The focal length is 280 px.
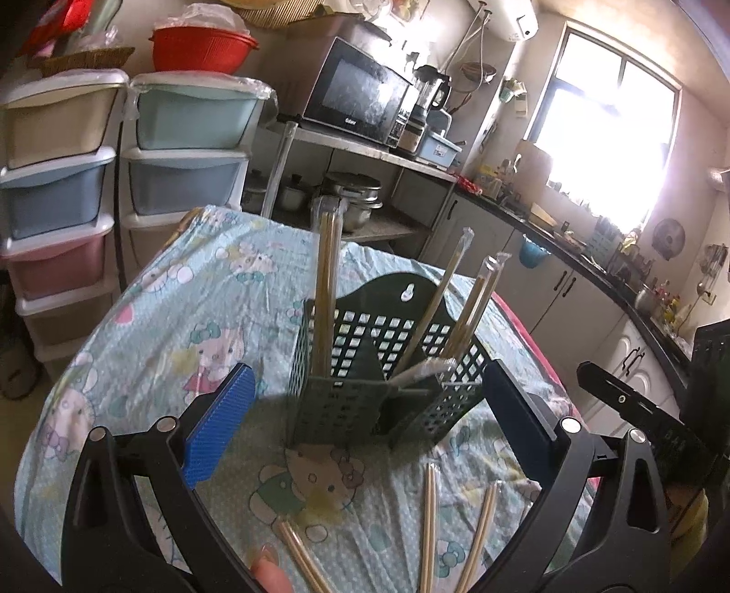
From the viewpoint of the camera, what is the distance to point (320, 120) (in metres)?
0.66

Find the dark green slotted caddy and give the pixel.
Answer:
(365, 365)

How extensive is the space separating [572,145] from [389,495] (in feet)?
7.59

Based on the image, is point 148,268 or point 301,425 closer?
point 301,425

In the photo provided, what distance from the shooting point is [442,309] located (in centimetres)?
26.2

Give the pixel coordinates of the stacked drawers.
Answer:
(59,192)

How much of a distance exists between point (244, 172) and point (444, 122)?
121.0 centimetres

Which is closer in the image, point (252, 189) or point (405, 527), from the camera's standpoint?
point (405, 527)

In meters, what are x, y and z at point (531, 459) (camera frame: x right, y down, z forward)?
(0.053, 0.054, 0.066)

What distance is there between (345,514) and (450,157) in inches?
62.39

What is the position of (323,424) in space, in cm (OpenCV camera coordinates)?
(-3.4, 11.1, 21.4)

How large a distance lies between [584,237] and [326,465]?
80.97 inches

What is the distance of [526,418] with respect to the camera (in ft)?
0.24

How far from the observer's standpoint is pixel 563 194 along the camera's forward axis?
5.038 ft

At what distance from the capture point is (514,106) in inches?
59.82

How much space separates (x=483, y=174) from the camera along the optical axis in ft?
5.83

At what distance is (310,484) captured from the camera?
0.20 metres

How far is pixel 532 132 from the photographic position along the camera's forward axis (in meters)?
1.59

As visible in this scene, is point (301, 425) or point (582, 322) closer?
point (301, 425)

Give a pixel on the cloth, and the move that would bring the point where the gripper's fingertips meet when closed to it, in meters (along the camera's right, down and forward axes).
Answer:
(182,319), offset (-0.221, 0.000, 0.159)
